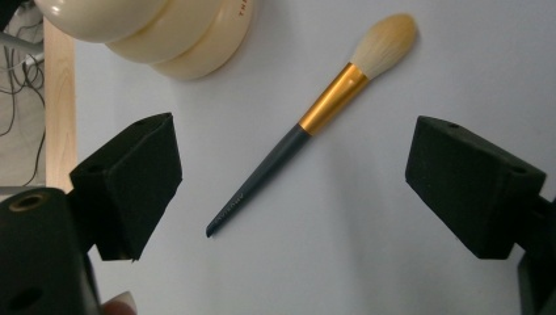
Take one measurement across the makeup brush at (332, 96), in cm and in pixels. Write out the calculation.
Actual size: about 15.4 cm
Edges: (228, 201), (411, 19)
Size in pixels = sqrt((411 - 228)^2 + (201 - 19)^2) = 258 px
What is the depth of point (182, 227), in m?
0.218
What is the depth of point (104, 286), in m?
0.250
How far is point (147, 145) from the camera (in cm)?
8.1
